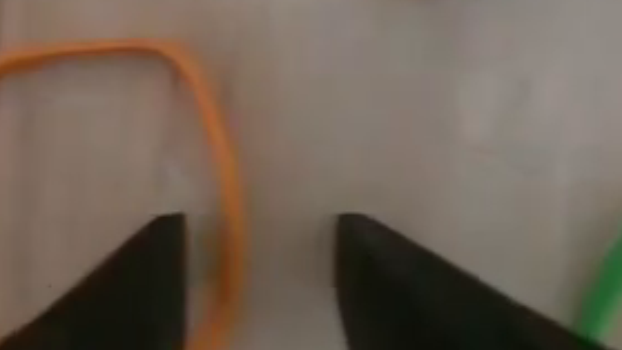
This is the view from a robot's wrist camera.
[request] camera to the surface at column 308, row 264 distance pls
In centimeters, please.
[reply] 11.1 cm from the camera.
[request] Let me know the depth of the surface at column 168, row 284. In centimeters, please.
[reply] The depth is 8.4 cm.
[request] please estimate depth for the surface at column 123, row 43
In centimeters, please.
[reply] 10.4 cm from the camera.
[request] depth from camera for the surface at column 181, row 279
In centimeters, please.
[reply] The camera is 9.4 cm from the surface at column 181, row 279.
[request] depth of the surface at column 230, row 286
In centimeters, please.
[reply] It's roughly 11.1 cm from the lens.
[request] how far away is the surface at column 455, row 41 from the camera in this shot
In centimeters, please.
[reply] 10.9 cm.
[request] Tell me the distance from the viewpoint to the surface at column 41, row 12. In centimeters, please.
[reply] Its depth is about 10.3 cm.
